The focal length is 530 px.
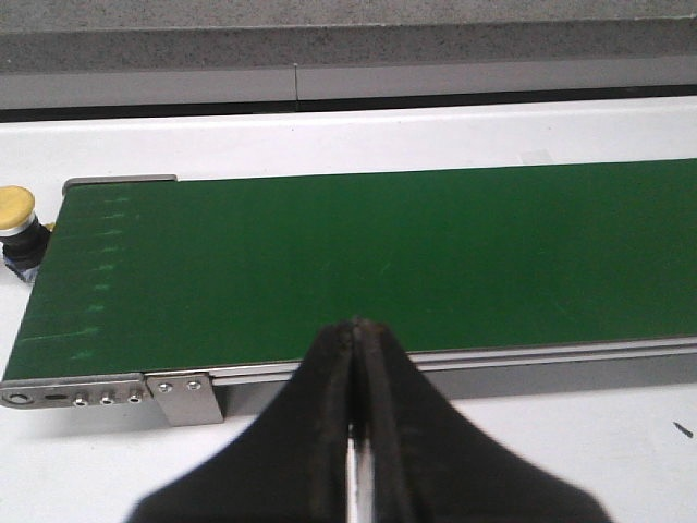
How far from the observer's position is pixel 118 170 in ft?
1.581

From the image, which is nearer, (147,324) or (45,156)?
(147,324)

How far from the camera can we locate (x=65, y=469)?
322 mm

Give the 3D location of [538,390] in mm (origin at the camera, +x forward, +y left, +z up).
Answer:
(364, -128, -104)

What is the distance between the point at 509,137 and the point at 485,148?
0.102 feet

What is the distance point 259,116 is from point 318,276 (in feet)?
0.855

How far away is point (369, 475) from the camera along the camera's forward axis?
0.284 feet

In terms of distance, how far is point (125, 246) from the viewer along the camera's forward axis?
346 millimetres

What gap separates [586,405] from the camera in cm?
35.7

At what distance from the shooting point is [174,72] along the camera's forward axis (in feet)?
1.629

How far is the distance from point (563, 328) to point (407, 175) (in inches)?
5.95

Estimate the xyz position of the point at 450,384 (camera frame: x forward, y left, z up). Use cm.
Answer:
(36.6, -6.9, -10.0)

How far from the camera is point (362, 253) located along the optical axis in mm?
348

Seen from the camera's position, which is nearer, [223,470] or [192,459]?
[223,470]

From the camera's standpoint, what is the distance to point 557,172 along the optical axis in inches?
15.74

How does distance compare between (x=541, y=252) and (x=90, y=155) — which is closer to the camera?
(x=541, y=252)

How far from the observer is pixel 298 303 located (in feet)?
1.055

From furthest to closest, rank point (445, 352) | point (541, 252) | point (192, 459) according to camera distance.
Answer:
point (541, 252) → point (192, 459) → point (445, 352)

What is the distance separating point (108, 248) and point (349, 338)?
0.937 feet

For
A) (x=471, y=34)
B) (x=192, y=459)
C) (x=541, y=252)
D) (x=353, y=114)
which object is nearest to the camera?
(x=192, y=459)

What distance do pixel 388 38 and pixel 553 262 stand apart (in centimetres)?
25.6

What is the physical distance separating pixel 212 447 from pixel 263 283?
0.348ft

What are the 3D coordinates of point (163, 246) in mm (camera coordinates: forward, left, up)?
(347, 120, -6)
